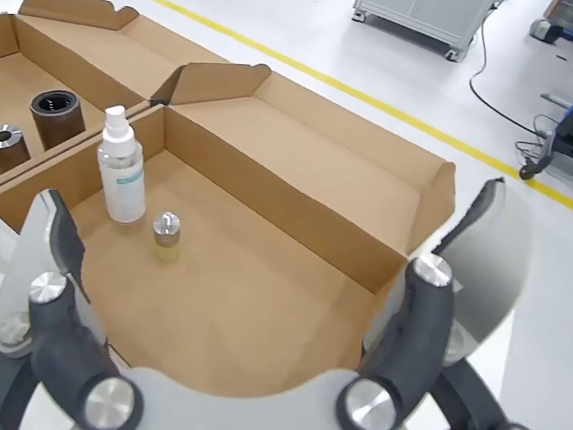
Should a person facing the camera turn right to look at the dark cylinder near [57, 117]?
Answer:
Yes
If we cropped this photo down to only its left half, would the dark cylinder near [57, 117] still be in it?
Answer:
Yes
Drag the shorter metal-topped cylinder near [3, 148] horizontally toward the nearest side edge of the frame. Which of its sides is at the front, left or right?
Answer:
Left
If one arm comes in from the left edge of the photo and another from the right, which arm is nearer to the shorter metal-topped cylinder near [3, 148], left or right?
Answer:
Left
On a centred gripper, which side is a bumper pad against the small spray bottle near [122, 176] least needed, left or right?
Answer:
Right
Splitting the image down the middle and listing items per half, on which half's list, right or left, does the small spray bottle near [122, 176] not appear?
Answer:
Right
